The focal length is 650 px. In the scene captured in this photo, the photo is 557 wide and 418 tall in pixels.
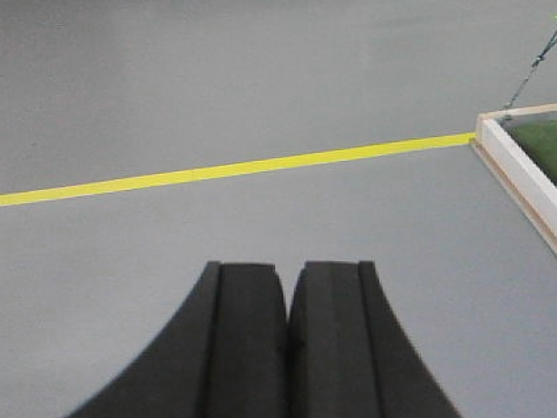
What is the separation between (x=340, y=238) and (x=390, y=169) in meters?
0.300

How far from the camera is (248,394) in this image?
9.7 centimetres

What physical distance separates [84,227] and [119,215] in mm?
82

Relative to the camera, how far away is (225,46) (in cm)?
234.4

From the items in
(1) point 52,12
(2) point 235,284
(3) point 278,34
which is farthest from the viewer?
(1) point 52,12

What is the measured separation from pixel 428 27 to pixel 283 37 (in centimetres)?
54.7

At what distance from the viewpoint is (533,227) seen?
1.465 metres

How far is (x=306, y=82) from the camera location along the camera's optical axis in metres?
2.087

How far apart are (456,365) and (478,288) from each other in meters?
0.204

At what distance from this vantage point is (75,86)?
7.129ft

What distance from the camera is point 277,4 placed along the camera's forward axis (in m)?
2.652

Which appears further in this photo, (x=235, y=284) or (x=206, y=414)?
(x=235, y=284)

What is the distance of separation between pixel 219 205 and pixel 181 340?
1.506m

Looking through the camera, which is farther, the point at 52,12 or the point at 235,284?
the point at 52,12

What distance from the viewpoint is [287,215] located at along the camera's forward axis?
5.100 ft

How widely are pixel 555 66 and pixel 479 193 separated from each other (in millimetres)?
781

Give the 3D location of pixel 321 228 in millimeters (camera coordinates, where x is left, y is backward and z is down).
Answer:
(-100, -1506, 45)

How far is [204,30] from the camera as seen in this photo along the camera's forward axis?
2.481 meters

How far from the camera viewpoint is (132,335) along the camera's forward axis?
51.11 inches

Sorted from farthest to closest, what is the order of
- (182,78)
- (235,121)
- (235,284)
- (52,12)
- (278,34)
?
(52,12), (278,34), (182,78), (235,121), (235,284)

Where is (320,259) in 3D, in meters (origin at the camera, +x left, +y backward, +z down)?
(-0.090, -1.398, 0.106)

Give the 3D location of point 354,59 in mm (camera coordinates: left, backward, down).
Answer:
(-264, -2199, -513)
